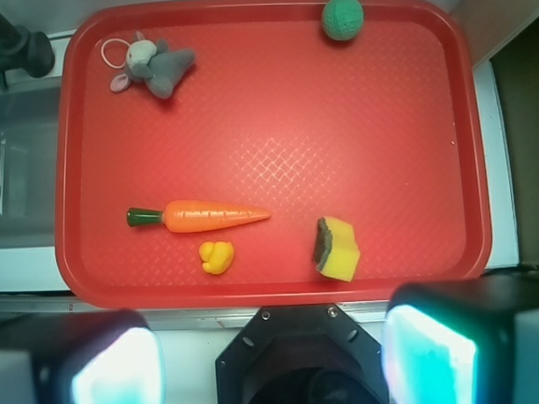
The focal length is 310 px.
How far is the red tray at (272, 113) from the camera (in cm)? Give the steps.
True size ~ 41.2 cm
Edges: (58, 159), (481, 142)
Size in pixels = sqrt((481 - 58)**2 + (159 - 142)**2) = 423 px
Distance = focal length * true size / size in pixels = 310 * 41.2 / 423 = 30.2 cm
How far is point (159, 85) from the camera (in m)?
0.267
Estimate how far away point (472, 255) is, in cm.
29.2
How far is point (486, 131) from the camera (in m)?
0.319
